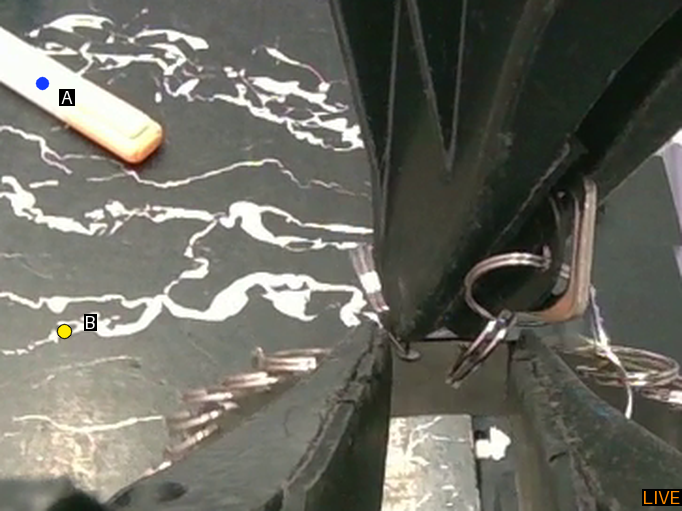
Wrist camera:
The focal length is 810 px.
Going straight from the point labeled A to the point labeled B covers 0.128 metres.
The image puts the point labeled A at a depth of 0.408 metres.
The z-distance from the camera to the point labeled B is 0.355 metres.
